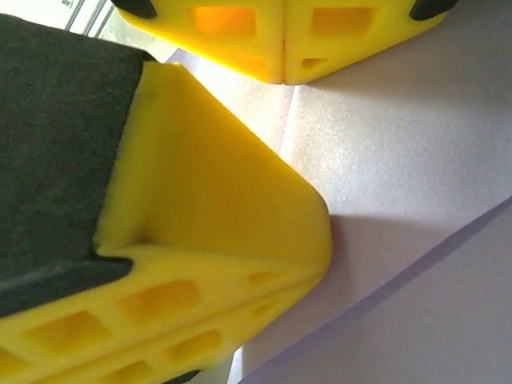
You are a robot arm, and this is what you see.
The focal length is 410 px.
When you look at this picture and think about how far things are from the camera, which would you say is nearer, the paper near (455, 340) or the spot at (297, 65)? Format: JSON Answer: {"result": "paper near (455, 340)"}
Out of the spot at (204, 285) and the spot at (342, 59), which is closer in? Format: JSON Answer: {"result": "spot at (204, 285)"}
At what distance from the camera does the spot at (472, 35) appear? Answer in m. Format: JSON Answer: {"result_m": 0.065}
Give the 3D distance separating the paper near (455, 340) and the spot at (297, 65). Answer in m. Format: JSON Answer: {"result_m": 0.057}
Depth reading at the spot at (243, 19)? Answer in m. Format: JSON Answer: {"result_m": 0.075}
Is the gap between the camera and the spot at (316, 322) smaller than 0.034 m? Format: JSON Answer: {"result": false}
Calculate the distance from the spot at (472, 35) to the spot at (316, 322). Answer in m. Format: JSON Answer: {"result_m": 0.057}
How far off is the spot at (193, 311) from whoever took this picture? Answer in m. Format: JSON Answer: {"result_m": 0.062}
